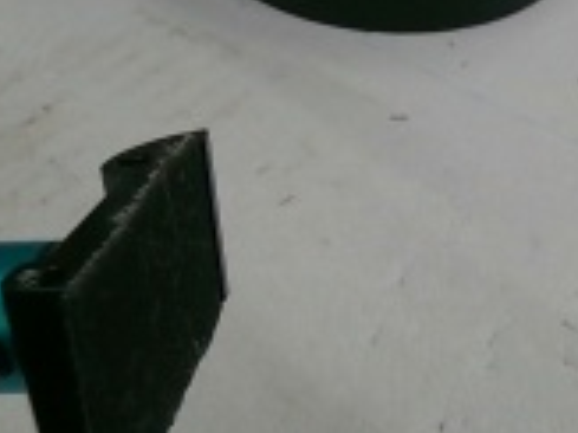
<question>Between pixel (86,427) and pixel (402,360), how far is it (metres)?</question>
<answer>About 0.115m.</answer>
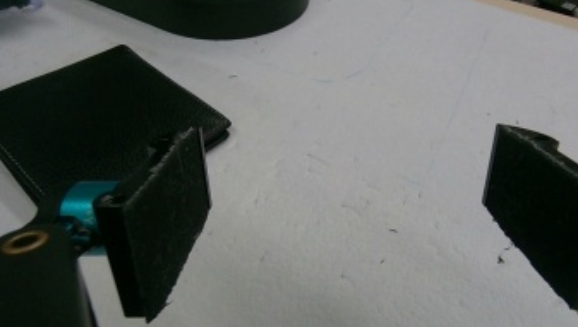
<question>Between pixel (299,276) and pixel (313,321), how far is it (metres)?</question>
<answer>About 0.021m.</answer>
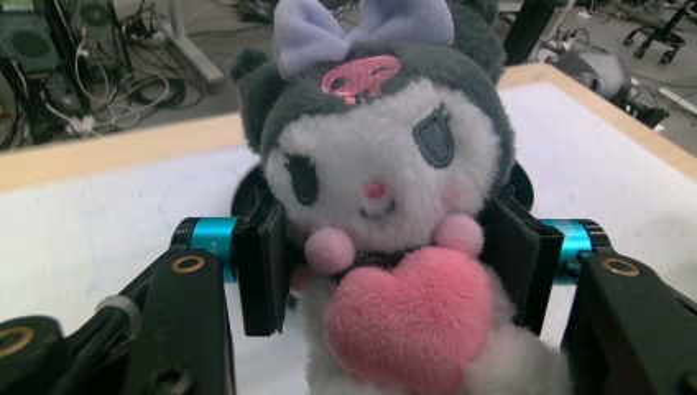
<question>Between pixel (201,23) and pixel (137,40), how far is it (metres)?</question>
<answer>About 0.347m.</answer>
